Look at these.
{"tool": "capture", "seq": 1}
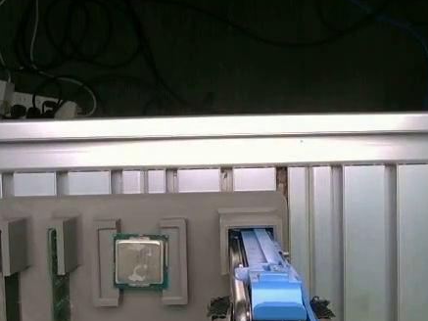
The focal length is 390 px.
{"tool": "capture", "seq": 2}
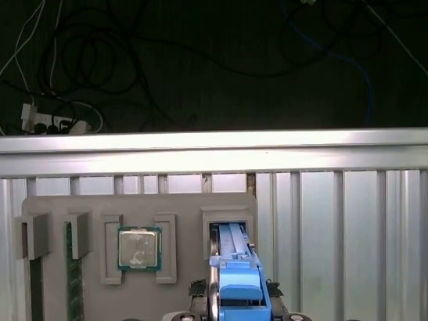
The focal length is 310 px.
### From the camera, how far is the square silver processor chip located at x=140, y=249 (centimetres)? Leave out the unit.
25.4

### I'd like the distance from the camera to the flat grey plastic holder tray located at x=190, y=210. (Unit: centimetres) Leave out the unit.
26.7

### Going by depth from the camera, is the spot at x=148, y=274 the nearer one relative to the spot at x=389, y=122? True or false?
True

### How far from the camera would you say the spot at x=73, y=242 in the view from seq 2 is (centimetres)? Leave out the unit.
24.2

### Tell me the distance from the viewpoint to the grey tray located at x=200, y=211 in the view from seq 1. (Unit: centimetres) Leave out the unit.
27.0

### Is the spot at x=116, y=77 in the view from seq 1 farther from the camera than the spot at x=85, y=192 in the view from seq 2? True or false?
True

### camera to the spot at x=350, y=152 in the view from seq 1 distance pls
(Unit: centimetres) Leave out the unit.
27.4

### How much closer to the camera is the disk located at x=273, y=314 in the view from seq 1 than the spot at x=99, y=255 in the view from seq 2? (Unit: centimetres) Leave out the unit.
13.6

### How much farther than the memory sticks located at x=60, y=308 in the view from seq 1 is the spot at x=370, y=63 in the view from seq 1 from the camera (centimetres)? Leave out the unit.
79.5

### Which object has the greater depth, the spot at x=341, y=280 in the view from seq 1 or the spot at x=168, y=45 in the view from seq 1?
spot at x=168, y=45 in the view from seq 1

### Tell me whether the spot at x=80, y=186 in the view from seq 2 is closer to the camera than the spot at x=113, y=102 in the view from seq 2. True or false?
True

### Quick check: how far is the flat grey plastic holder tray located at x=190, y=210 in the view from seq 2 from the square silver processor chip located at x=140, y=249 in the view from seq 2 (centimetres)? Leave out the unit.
5.3

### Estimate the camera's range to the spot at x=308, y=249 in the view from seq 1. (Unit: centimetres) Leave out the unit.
27.5

